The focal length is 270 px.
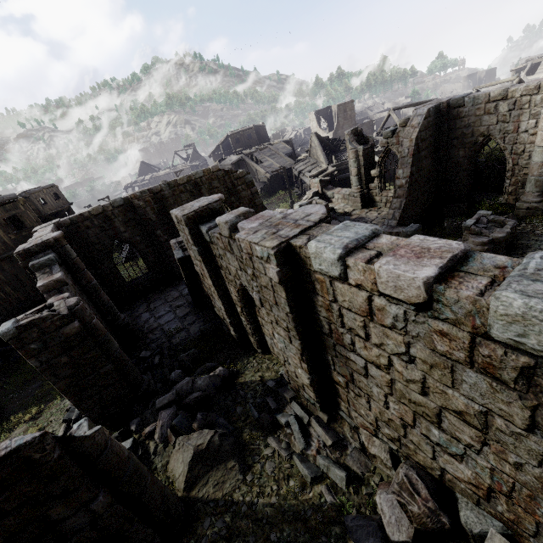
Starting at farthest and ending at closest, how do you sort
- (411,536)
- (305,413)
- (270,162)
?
(270,162) > (305,413) > (411,536)

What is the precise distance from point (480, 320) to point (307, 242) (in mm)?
2351

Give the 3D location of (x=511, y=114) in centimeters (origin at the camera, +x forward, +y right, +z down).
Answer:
(1205, 1064, -695)

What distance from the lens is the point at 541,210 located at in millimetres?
12203

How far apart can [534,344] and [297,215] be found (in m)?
3.76

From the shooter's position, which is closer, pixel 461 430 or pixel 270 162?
pixel 461 430

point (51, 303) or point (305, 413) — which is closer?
point (305, 413)

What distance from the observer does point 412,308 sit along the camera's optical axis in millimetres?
2977

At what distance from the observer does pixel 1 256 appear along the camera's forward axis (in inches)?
629

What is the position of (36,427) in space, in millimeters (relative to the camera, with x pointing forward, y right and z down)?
(9945, -8624, 5703)

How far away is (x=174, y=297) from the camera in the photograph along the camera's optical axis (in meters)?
16.5

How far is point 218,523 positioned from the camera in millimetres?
5215

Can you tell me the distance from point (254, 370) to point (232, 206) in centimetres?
1352

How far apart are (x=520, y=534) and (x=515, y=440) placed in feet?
5.96

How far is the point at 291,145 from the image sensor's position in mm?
44344

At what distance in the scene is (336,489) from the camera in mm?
5199

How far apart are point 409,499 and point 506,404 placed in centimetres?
260

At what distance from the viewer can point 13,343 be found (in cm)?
649

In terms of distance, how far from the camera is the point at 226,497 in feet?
18.6

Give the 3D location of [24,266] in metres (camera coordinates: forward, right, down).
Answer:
(10.34, -9.42, -0.18)

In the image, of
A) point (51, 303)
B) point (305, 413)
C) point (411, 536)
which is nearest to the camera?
point (411, 536)

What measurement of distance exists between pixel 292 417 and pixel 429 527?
10.1ft

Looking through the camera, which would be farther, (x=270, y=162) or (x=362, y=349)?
(x=270, y=162)
